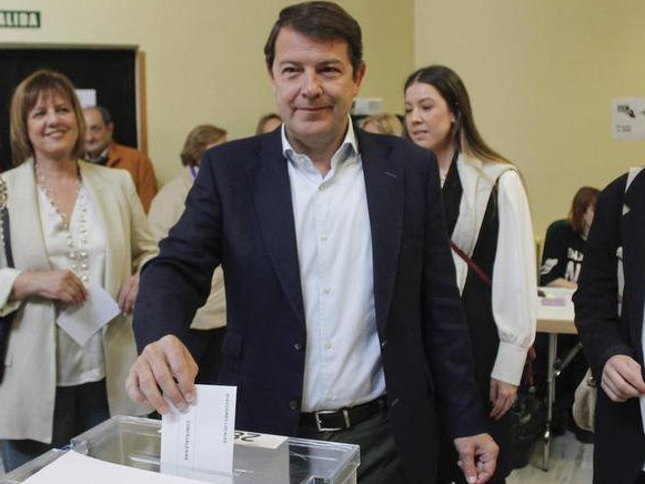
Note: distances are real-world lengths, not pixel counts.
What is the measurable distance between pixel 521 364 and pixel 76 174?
1582 mm

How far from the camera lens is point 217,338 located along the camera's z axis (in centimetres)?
340

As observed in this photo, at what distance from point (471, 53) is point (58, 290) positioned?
4.64 m

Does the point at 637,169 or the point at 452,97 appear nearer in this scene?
the point at 637,169

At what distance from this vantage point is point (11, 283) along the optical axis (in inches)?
87.9

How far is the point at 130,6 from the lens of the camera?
4.83 metres

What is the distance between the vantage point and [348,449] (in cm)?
102

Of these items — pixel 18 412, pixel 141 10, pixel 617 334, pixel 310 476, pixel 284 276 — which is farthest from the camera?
pixel 141 10

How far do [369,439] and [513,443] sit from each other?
2.43 metres

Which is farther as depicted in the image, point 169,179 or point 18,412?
point 169,179

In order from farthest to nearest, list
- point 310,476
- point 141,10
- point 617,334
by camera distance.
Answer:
point 141,10 > point 617,334 > point 310,476

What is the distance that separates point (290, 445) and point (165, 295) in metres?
0.42

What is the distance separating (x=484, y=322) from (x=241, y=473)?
1.36 metres

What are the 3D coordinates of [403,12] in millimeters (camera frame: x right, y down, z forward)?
(670, -1891, 6008)

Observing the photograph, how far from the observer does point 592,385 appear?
1.96m

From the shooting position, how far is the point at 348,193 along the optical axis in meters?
1.49

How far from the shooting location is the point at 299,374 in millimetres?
1414

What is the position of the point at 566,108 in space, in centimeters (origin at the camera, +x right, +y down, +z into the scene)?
(196, -108, 580)

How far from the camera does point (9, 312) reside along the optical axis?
2.27 m

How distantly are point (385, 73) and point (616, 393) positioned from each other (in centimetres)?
454

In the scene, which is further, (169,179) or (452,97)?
(169,179)

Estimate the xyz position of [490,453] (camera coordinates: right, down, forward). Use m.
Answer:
(0.35, 0.44, 1.51)

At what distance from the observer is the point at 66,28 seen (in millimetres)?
4727
